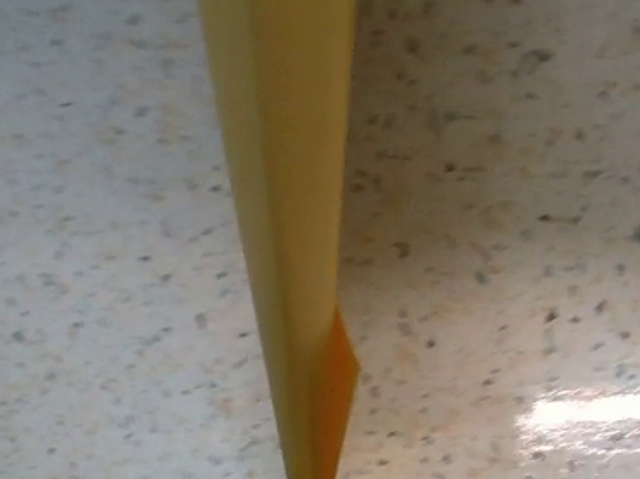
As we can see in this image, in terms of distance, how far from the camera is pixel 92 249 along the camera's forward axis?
0.18 metres

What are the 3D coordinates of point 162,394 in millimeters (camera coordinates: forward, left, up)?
(186, 44, -44)

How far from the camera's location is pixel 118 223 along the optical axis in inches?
6.94

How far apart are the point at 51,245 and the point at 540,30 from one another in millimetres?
139

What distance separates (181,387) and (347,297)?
0.06 metres

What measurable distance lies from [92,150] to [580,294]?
121 mm

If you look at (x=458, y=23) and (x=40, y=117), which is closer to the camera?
(x=458, y=23)

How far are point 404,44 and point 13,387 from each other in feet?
0.55

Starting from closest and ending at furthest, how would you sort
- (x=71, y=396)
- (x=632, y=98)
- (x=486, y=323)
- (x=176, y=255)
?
(x=632, y=98) → (x=486, y=323) → (x=176, y=255) → (x=71, y=396)

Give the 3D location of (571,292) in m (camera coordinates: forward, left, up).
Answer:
(0.130, -0.048, -0.010)

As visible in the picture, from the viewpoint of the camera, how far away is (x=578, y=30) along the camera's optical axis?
11.9cm

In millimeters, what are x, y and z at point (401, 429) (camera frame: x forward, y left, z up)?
(155, -19, -44)

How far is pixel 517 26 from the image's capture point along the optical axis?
0.12 m

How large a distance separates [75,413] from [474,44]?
0.521 ft

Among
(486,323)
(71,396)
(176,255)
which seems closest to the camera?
(486,323)

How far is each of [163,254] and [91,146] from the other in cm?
3.3

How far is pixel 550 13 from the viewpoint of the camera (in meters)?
0.12

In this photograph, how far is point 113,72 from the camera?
0.16 meters

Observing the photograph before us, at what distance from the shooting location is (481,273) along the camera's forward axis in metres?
0.14

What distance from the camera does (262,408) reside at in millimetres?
171

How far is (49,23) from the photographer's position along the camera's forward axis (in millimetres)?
169

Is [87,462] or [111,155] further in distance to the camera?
[87,462]

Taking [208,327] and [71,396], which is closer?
[208,327]
